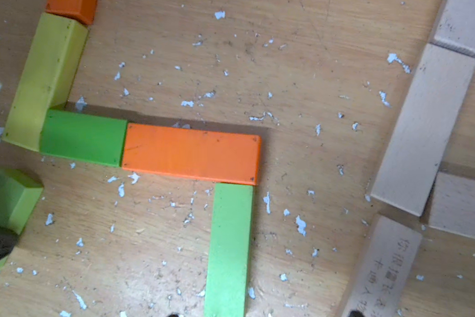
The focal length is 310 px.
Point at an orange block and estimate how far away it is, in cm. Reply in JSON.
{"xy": [216, 156], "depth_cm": 19.0}
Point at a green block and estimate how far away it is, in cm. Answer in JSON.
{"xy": [231, 206], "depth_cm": 18.7}
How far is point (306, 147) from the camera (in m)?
0.195
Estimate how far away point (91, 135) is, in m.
0.203
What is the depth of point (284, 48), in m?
0.203
